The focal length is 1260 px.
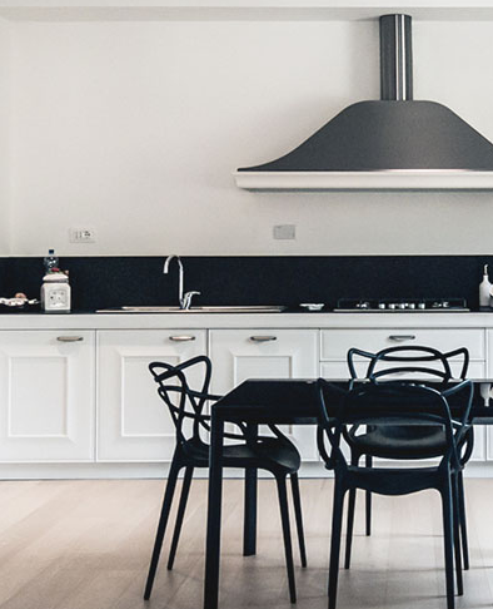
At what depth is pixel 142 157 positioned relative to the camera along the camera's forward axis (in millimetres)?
7511

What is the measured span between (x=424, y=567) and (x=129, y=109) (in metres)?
3.61

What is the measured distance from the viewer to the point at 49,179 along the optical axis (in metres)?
7.52

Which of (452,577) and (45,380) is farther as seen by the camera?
(45,380)

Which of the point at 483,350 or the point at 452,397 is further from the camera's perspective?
the point at 483,350

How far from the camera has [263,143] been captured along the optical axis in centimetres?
750

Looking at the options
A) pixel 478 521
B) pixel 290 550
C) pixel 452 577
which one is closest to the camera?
pixel 452 577

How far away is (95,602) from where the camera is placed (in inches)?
177

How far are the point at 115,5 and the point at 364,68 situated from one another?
1539 millimetres

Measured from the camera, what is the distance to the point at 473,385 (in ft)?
14.8

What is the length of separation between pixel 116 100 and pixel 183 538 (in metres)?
3.04

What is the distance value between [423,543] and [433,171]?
2286 millimetres

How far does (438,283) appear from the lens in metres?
7.40

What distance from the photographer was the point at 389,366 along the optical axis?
6768mm

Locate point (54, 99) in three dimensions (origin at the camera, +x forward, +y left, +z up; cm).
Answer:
(749, 116, 123)

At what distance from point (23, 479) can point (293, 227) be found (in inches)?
85.0

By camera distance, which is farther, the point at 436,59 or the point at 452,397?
the point at 436,59

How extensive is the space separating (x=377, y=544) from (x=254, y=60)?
3.27 meters

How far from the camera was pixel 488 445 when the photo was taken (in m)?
6.90

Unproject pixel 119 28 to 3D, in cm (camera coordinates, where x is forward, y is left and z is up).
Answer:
(745, 76, 165)

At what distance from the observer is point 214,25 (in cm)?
745

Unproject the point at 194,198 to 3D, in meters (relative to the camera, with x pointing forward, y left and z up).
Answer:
(7.52, 0.31, 0.64)

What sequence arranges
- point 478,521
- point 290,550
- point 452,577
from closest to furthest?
point 452,577 → point 290,550 → point 478,521
